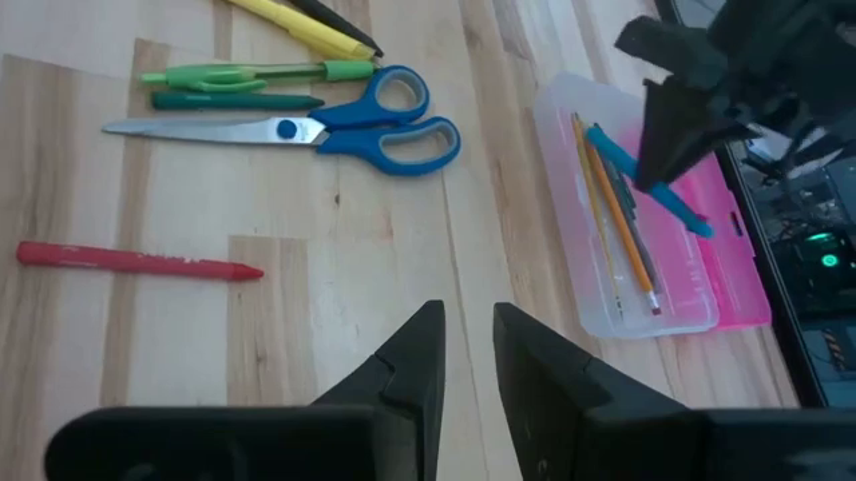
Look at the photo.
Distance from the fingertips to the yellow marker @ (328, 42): 0.22m.
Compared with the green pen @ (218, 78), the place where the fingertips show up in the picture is lower.
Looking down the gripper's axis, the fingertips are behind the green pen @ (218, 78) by 0.14m.
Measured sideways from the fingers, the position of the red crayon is 0.16m to the left.
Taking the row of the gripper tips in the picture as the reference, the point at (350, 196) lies above it.
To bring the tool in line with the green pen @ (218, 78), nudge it left.
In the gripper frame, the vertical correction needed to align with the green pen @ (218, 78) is 0.06m up.
